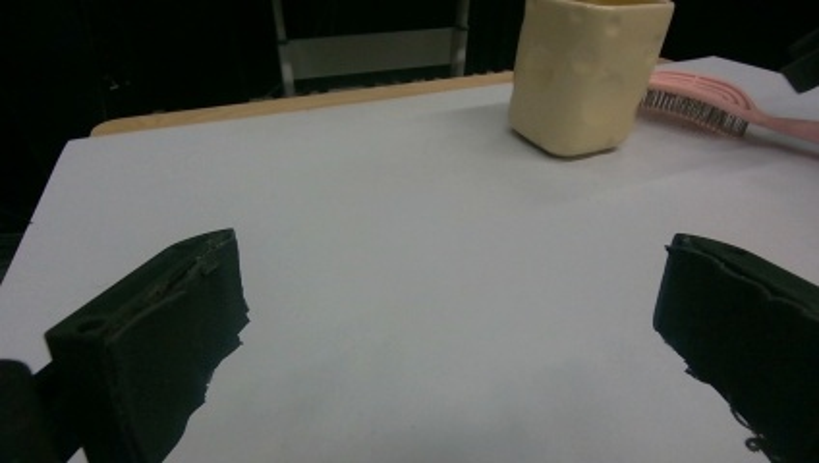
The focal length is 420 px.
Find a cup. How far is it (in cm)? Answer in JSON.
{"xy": [590, 74], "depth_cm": 28.8}
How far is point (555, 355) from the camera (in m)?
0.185
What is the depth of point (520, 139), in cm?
36.3
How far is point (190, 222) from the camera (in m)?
0.257
